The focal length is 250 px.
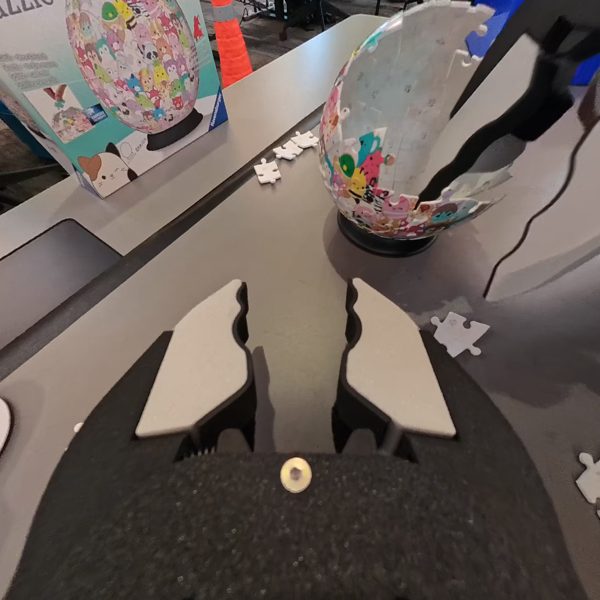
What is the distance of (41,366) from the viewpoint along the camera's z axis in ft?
0.579

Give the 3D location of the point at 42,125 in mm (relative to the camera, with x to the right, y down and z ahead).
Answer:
(-208, -141, 203)

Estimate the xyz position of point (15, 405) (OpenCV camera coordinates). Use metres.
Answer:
(-0.185, 0.069, 0.164)

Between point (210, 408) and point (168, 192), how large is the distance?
273 millimetres

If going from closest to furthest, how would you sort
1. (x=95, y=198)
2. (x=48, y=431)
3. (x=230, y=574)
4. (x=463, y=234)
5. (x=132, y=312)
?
(x=230, y=574) → (x=48, y=431) → (x=132, y=312) → (x=463, y=234) → (x=95, y=198)

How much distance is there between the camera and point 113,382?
169 millimetres

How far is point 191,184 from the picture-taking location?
10.72 inches

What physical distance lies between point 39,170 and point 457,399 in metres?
2.020

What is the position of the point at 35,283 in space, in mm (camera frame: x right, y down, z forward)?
(-224, -14, 213)

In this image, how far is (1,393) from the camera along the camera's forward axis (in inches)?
6.62

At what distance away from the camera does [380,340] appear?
0.285 feet

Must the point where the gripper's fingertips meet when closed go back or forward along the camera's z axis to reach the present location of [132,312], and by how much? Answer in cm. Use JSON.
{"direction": "forward", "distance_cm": 5.2}

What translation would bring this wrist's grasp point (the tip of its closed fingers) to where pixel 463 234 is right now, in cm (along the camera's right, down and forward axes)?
(14.4, -4.7, 7.6)

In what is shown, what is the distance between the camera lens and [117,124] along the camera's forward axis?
0.797 feet

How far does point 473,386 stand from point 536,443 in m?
0.124

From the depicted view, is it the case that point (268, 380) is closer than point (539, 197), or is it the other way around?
point (268, 380)

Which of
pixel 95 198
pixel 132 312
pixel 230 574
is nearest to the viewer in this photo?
pixel 230 574

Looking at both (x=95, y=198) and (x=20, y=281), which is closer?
(x=20, y=281)

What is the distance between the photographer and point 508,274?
119 millimetres

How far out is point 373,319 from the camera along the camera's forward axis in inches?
3.79

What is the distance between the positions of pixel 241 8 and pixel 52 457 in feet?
13.639

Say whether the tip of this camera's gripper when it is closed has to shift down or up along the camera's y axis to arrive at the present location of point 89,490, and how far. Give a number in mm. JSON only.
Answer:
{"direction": "down", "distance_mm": 48}

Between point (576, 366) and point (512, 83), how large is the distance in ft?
0.555

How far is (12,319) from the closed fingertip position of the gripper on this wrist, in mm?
230

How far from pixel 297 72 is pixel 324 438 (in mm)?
511

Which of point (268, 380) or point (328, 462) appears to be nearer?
point (328, 462)

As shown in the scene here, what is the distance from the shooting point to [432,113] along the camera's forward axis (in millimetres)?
133
